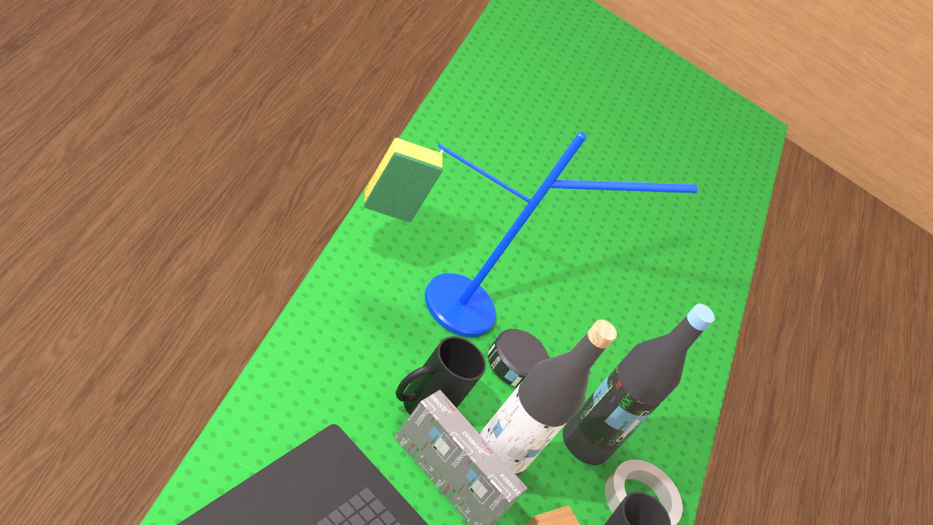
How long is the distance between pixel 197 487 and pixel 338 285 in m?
0.411

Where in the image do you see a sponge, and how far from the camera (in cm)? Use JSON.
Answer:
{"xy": [403, 180], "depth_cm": 173.2}

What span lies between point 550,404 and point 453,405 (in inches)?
6.55

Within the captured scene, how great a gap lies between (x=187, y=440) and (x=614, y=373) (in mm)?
1201

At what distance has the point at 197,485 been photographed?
5.134 feet

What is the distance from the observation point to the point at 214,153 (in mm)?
3278

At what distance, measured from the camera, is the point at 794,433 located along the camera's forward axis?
3.590 meters

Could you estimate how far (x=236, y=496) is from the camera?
156.5 centimetres

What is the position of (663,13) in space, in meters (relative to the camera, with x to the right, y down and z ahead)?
(0.655, -0.827, 4.486)

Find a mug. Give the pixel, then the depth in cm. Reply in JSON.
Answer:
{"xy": [440, 377], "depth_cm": 172.3}

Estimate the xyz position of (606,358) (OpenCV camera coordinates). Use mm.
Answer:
(210, 144, 2032)

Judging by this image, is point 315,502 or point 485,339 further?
point 485,339

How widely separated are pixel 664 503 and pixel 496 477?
32.8 centimetres

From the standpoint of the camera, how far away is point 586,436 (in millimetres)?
1844

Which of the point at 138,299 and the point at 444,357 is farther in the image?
the point at 138,299

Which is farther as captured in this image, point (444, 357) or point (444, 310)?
point (444, 310)

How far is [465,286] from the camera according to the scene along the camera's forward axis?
197.3 cm

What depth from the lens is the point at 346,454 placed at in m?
1.677

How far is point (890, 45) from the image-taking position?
14.075ft
